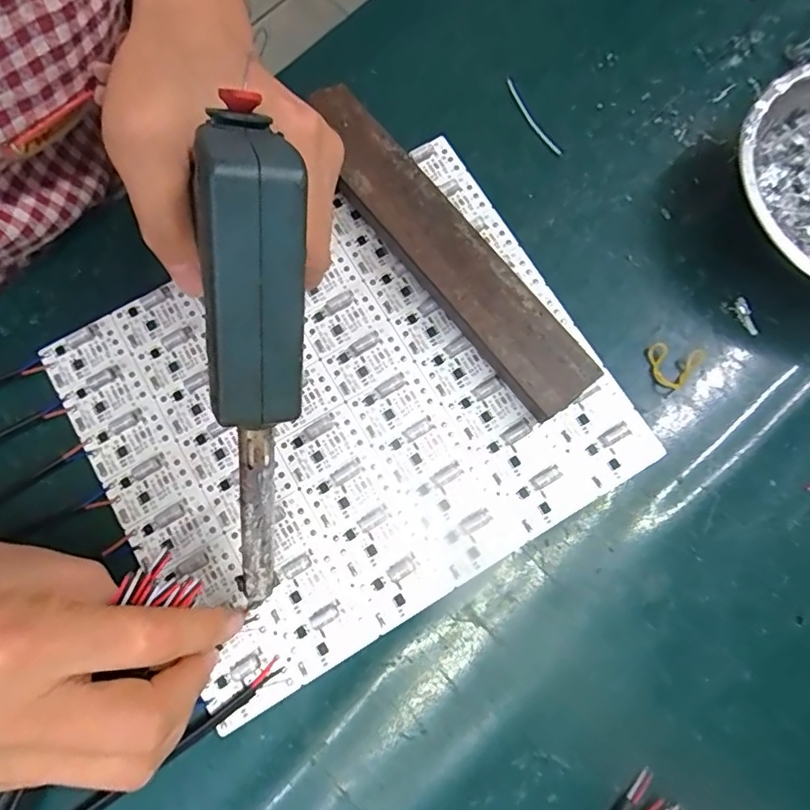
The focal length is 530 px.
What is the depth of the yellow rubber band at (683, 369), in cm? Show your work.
Edges: (644, 356), (704, 356)
Actual span ≈ 3.0 cm
Span in the image = 704 − 644 = 60 px
Distance = focal length × actual span ÷ span in the image = 530 × 3.0 ÷ 60 = 26.5 cm
